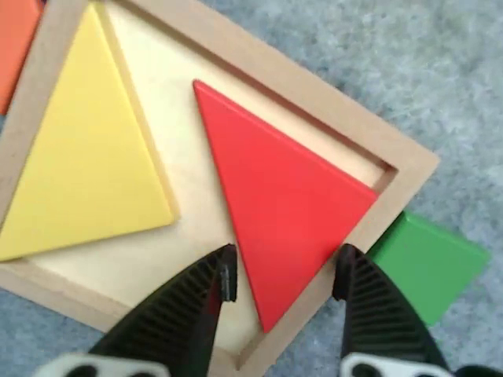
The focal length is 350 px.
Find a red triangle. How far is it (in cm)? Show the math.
Position in the image: (295, 206)
Edge pixels: (228, 207), (345, 173)
Span in the image = sqrt((345 - 228)^2 + (207 - 173)^2) = 122 px
Actual span: about 3.9 cm
Depth = focal length * actual span / span in the image = 350 * 3.9 / 122 = 11.2 cm
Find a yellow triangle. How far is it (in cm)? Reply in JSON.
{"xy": [91, 184], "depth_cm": 11.1}
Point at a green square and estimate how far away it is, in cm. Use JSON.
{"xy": [430, 262], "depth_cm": 12.1}
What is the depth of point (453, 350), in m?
0.148
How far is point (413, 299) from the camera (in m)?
0.127
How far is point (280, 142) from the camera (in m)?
0.108
